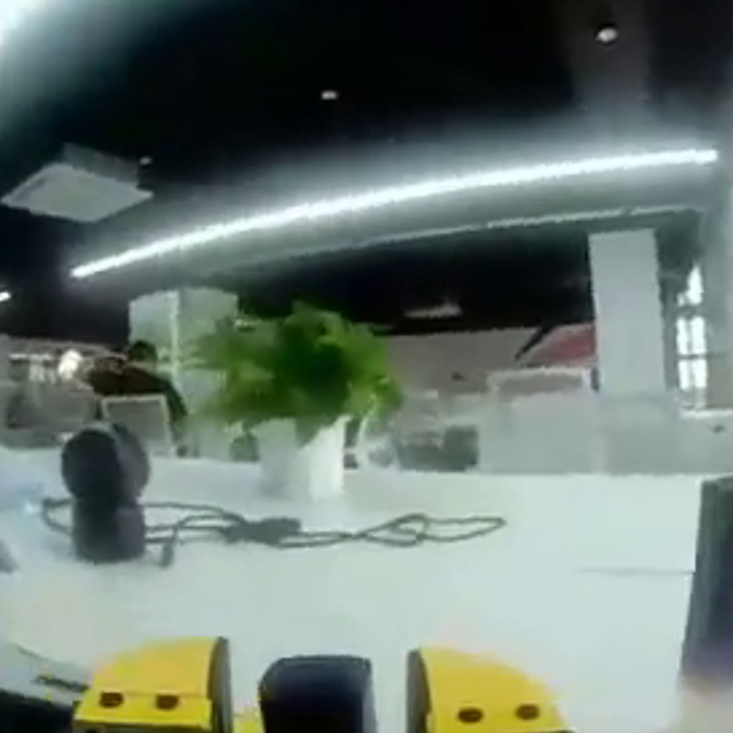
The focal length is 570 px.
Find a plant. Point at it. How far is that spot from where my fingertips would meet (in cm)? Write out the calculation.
Where the fingertips would meet: at (385, 606), depth ≈ 12.8 cm
Plant: at (312, 369), depth ≈ 89.3 cm
Forward = object depth − fingertip depth = 89.3 − 12.8 = 76.5 cm
Right of the fingertips ≈ -5.0 cm
Down from the fingertips ≈ -6.2 cm
Distance = √(forward² + right² + down²) = √(76.5² + (-5.0)² + (-6.2)²) = 76.9 cm
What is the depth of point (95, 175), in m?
3.73
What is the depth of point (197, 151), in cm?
372.2
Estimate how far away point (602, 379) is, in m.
4.86
